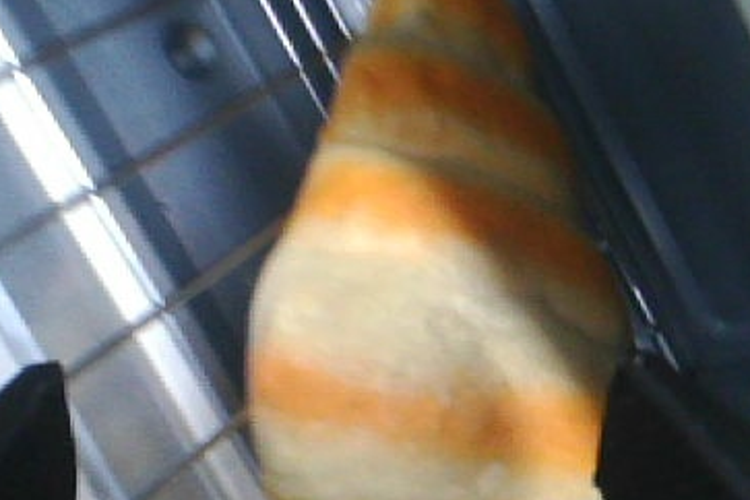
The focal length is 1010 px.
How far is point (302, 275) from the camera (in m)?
0.163
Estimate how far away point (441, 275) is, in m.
0.158
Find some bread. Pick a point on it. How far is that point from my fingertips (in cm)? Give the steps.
Where the fingertips would meet: at (359, 431), depth ≈ 11.7 cm
Bread: at (439, 317), depth ≈ 15.5 cm
Forward = object depth - fingertip depth = 15.5 - 11.7 = 3.8 cm
Right of the fingertips ≈ 1.2 cm
Down from the fingertips ≈ -0.7 cm
Distance = sqrt(forward^2 + right^2 + down^2) = sqrt(3.8^2 + 1.2^2 + (-0.7)^2) = 4.0 cm
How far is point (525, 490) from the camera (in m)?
0.151
